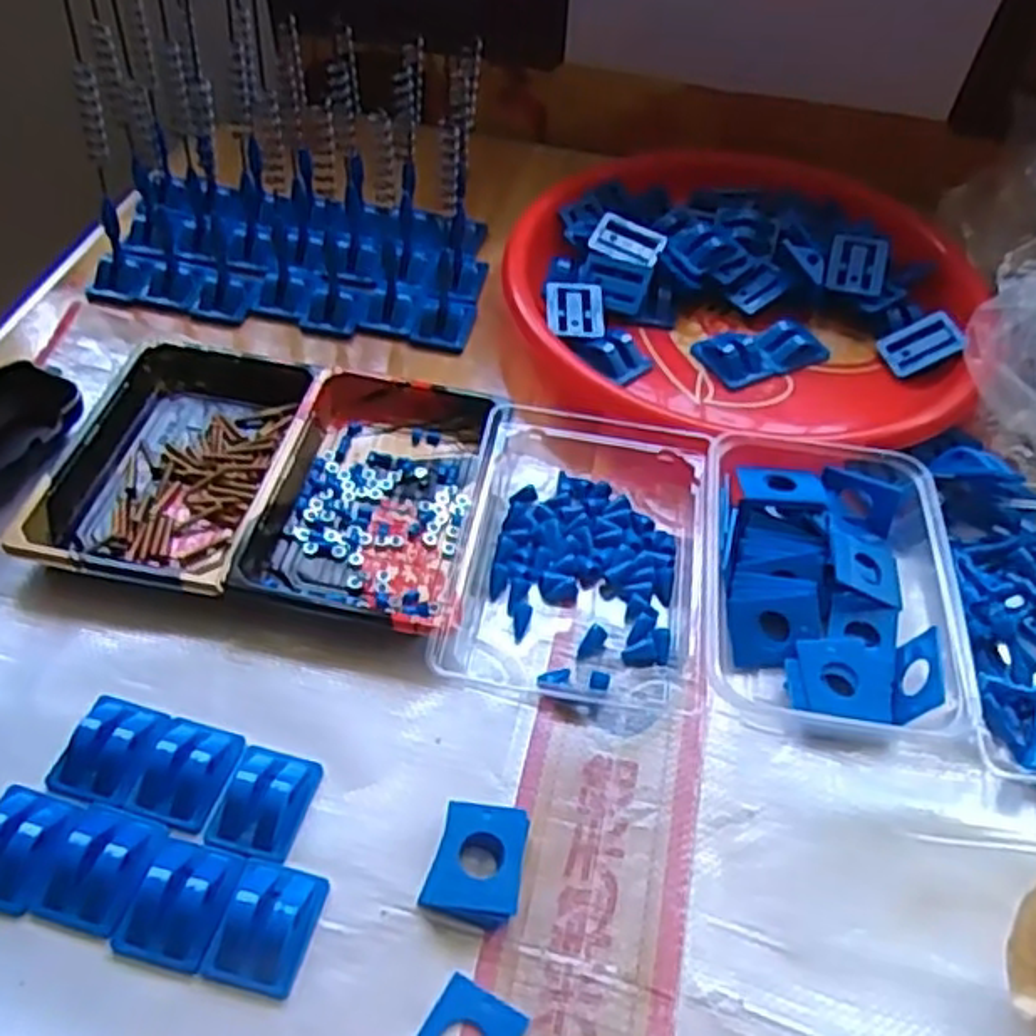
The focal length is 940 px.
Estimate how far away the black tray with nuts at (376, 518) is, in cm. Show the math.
Endpoints: (391, 380), (333, 612)
True span ~ 12.2 cm
Span in pixels = sqrt((391 - 333)**2 + (612 - 380)**2) = 239 px
Depth = focal length * true span / span in pixels = 940 * 12.2 / 239 = 48.0 cm
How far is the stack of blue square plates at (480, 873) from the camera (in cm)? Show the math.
Endpoints: (504, 806), (467, 923)
True span ~ 4.8 cm
Span in pixels = sqrt((504 - 467)**2 + (923 - 806)**2) = 123 px
Depth = focal length * true span / span in pixels = 940 * 4.8 / 123 = 36.7 cm
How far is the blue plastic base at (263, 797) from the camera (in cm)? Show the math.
Endpoints: (286, 754), (242, 854)
True span ~ 4.4 cm
Span in pixels = sqrt((286 - 242)**2 + (854 - 754)**2) = 109 px
Depth = focal length * true span / span in pixels = 940 * 4.4 / 109 = 37.9 cm
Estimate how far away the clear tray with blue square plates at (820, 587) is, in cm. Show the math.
Endpoints: (837, 445), (837, 736)
True span ~ 13.9 cm
Span in pixels = 736 - 445 = 291 px
Depth = focal length * true span / span in pixels = 940 * 13.9 / 291 = 44.9 cm
